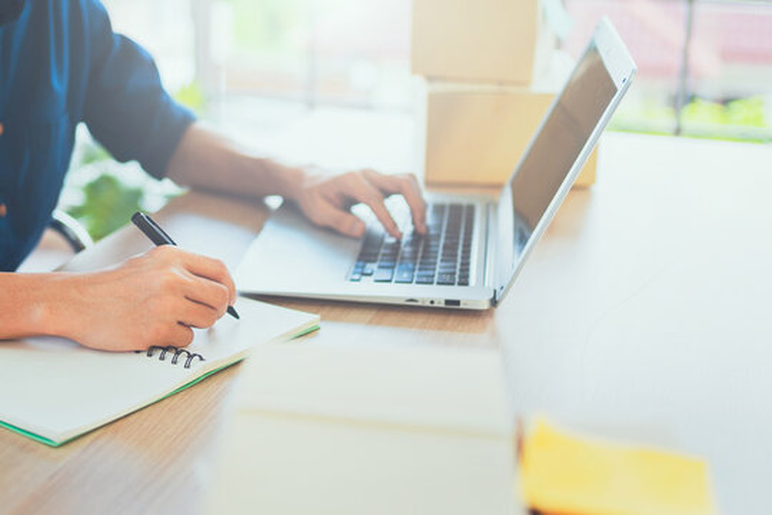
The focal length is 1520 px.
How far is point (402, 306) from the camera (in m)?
1.148
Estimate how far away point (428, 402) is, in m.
0.764
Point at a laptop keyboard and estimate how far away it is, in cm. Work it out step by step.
Location: (419, 249)
Opposite edges: (349, 272), (472, 235)
Apparent size = √((472 − 349)² + (272 − 235)²) = 128 px
Physical size ≈ 10.5 cm
Depth = focal length × physical size ÷ apparent size = 1520 × 10.5 ÷ 128 = 124.7 cm
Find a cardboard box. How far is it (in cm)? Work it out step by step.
Location: (483, 135)
Opposite edges: (425, 133), (598, 146)
Apparent size = √((598 − 425)² + (146 − 133)²) = 173 px
Physical size ≈ 16.4 cm
Depth = focal length × physical size ÷ apparent size = 1520 × 16.4 ÷ 173 = 144.1 cm
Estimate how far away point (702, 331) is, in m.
1.092
